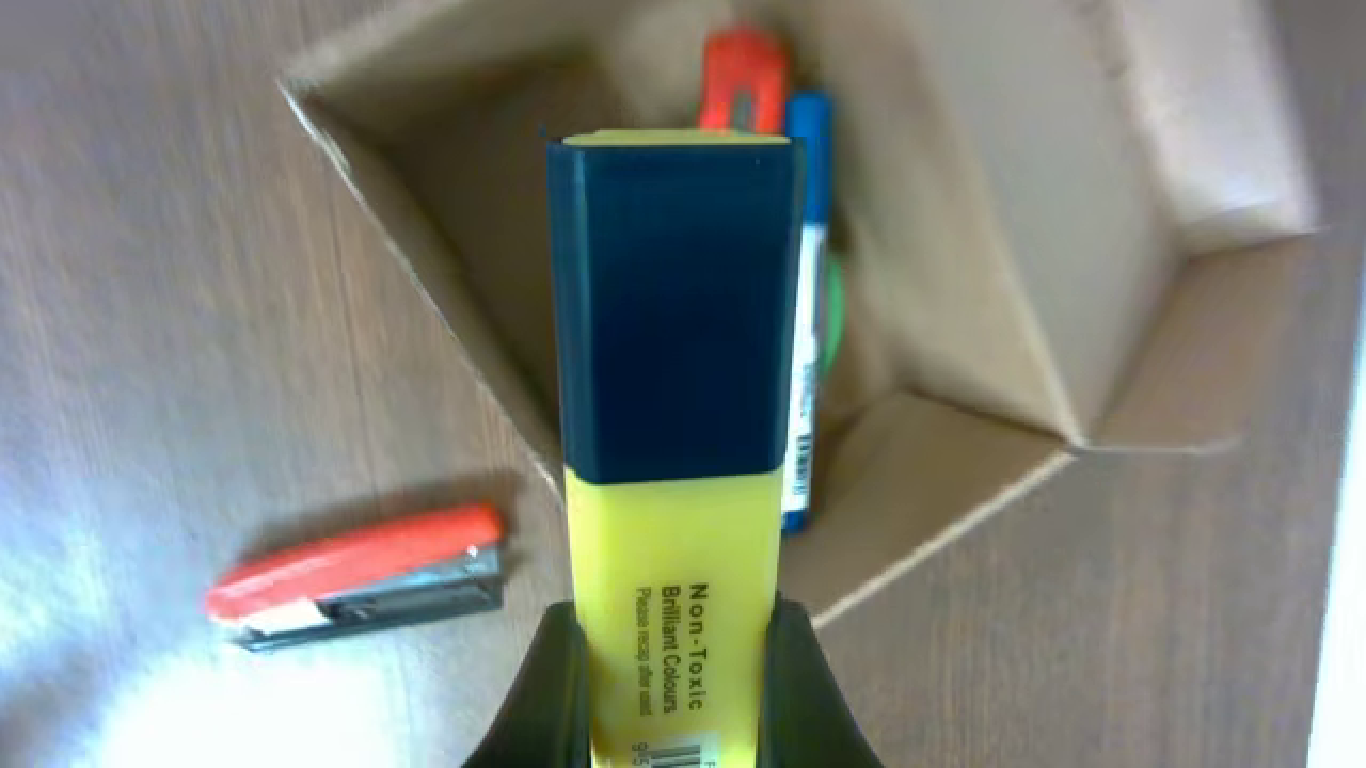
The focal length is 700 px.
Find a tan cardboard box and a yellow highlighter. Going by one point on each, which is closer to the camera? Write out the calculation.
Tan cardboard box: at (1070, 171), depth ≈ 23.1 cm
Yellow highlighter: at (675, 201), depth ≈ 6.3 cm
Comparison: 6.3 < 23.1
Closer to the camera: yellow highlighter
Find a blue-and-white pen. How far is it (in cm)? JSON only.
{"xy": [807, 105], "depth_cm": 21.6}
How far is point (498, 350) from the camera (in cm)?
24.6
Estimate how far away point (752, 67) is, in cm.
21.0
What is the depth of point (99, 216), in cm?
23.2
